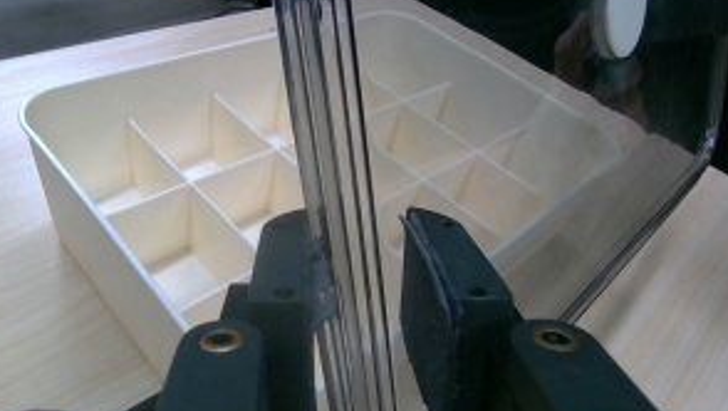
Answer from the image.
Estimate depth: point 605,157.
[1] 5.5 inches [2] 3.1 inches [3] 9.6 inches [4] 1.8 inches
3
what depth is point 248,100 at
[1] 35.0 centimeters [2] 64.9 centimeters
1
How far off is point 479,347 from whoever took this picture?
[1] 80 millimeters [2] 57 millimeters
1
